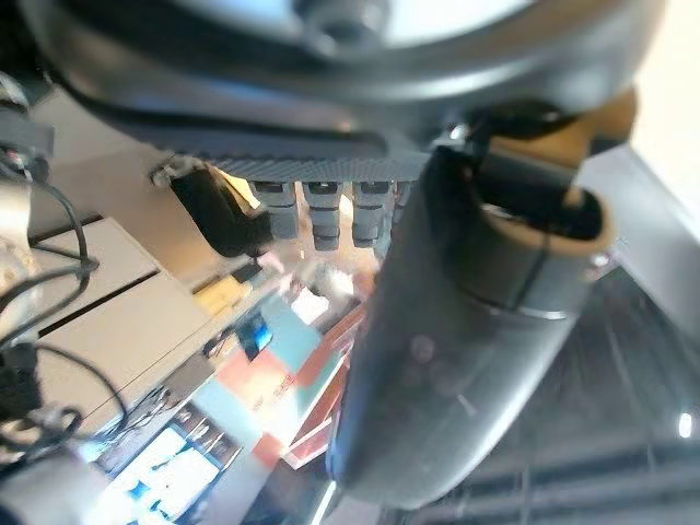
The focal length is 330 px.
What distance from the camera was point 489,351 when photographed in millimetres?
60

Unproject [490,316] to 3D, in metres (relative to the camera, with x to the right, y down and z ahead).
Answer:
(0.021, 0.007, 0.056)

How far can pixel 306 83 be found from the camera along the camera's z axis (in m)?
0.053

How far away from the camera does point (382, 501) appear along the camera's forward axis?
0.094 m

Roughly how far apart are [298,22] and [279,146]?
2.4 cm

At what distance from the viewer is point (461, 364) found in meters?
0.063

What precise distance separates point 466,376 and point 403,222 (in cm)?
3.2

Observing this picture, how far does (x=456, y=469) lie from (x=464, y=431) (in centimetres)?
1.6

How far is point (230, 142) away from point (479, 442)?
0.083 m

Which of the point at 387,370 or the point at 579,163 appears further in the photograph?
the point at 387,370

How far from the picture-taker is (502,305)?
55 mm

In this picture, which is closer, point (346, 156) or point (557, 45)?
point (557, 45)

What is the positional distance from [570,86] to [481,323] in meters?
0.039

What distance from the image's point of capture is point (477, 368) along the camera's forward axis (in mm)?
63

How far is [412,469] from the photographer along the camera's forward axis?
82mm

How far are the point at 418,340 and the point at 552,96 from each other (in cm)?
4.6

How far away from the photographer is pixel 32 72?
0.265 metres

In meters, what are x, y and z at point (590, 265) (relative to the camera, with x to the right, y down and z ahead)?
(0.036, -0.002, 0.054)

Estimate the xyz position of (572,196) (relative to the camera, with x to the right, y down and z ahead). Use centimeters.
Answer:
(3.3, -1.3, 5.3)

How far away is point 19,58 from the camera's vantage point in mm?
248
